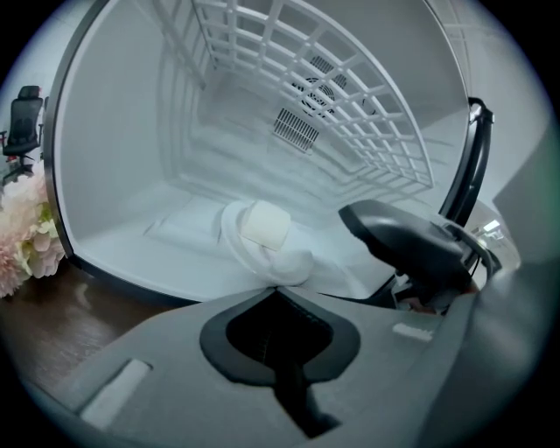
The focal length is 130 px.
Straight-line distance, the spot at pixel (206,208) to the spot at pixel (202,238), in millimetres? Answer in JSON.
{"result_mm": 66}
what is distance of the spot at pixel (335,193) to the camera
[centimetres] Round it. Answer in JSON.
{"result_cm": 31}
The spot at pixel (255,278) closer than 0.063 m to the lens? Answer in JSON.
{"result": false}
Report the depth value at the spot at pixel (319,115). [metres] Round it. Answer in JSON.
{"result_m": 0.18}
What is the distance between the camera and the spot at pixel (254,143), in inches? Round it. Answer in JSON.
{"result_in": 9}
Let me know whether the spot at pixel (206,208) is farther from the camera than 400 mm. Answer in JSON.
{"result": false}
